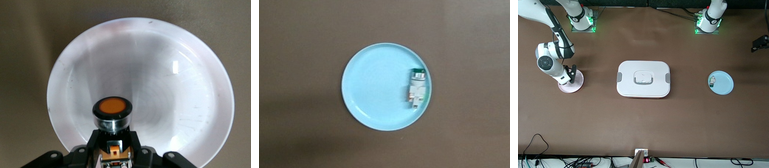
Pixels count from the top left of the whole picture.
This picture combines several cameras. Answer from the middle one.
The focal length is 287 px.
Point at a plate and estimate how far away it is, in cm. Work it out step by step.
Pixel: (377, 85)
Edge pixels: (341, 86), (432, 86)
Size in the image = 432 − 341 = 91 px
True size ≈ 18.9 cm
Depth = focal length × true size ÷ size in the image = 287 × 18.9 ÷ 91 = 59.6 cm
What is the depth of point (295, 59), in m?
0.596
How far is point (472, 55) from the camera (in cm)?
59.4
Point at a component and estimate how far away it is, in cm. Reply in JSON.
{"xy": [417, 87], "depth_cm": 57.7}
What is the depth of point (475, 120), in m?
0.626
